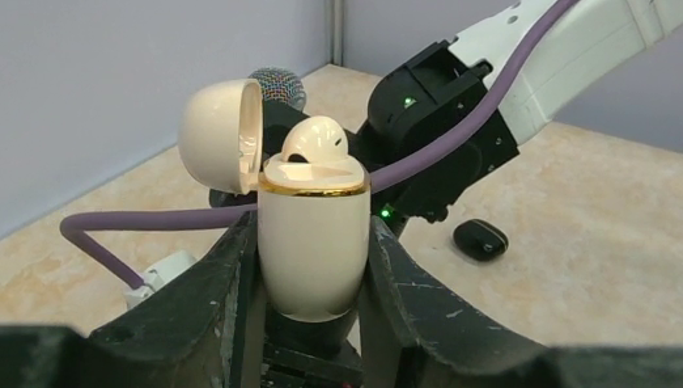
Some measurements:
Q1. Need the closer of pixel (16, 197) and pixel (259, 294) to the camera.
[a] pixel (259, 294) [b] pixel (16, 197)
A1. a

Q2. Need the closer of pixel (535, 334) and pixel (339, 290) to the camera.
[a] pixel (339, 290) [b] pixel (535, 334)
A2. a

Q3. Need the closer of pixel (26, 184) and pixel (250, 283) to the camera.
[a] pixel (250, 283) [b] pixel (26, 184)
A3. a

Q4. If I'm looking through this camera, how far away is pixel (421, 251)?
[a] 4.721 metres [b] 0.616 metres [c] 1.215 metres [d] 2.394 metres
A4. b

Q5. how far is it pixel (16, 197) to pixel (421, 251)
[a] 0.101 metres [b] 0.219 metres [c] 0.474 metres
A5. c

